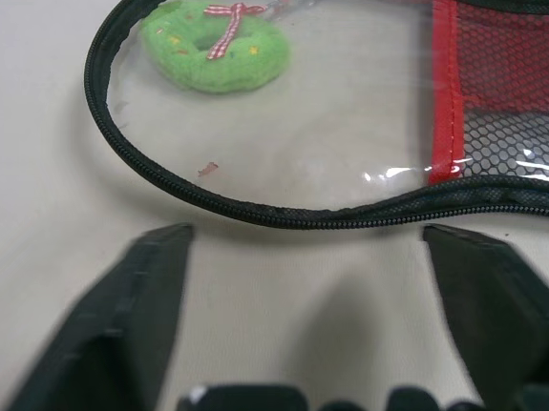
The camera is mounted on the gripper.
Prompt: what is distance of the point at <275, 235> to the camera
1: 187 mm 2: 125 mm 3: 84 mm 4: 56 mm
Response: 2

Prompt: How far does the camera sit from the point at <180, 30>?
1: 372 mm 2: 783 mm 3: 176 mm
Response: 3

Prompt: Estimate the true distance between the point at <180, 30> and the point at <414, 144>.
1: 59 mm 2: 83 mm 3: 169 mm 4: 119 mm
Response: 4

